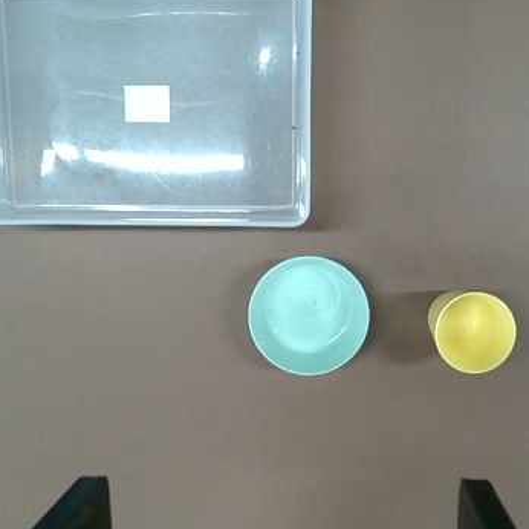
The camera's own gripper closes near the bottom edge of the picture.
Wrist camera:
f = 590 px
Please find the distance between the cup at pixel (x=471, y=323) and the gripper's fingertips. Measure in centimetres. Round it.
44 cm.

